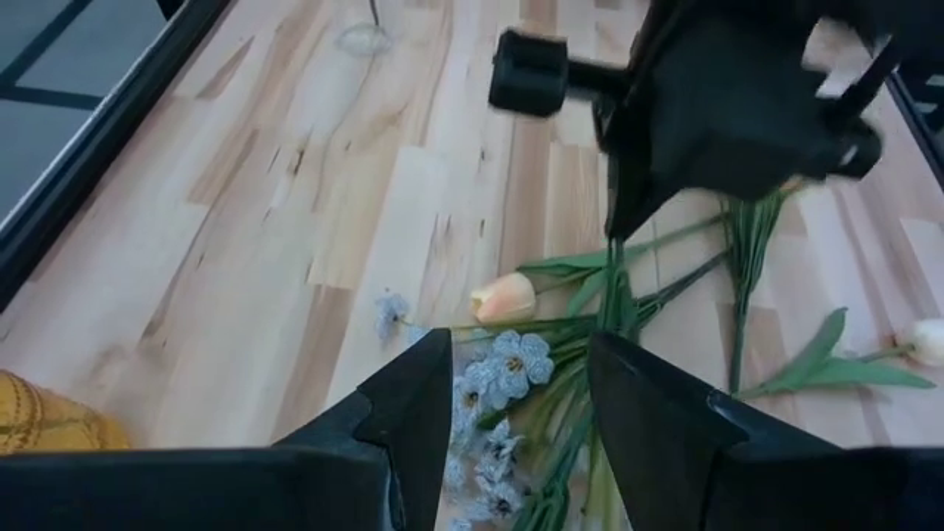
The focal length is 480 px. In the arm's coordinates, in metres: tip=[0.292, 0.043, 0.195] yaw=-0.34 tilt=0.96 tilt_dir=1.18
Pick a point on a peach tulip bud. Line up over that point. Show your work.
Peach tulip bud: at (506, 300)
Spot straight below the gripper: (470, 504)
Offset right in the image: about 0.021 m
Offset up in the image: about 0.120 m
Image right, in the arm's axes = (cos(yaw), sin(yaw)) = (cos(-0.34), sin(-0.34)) = (0.943, -0.333)
Image up, in the arm's axes = (-sin(yaw), cos(yaw)) = (0.333, 0.943)
Move = offset right * image right + offset up * image up = 0.021 * (0.943, -0.333) + 0.120 * (0.333, 0.943) = (0.060, 0.106) m
Goal = tip + move = (0.292, 0.043) + (0.060, 0.106) = (0.352, 0.149) m
Distance to move = sqrt(0.060^2 + 0.106^2) = 0.122 m
Already lined up (within 0.02 m)? 0.122 >= 0.02, so no
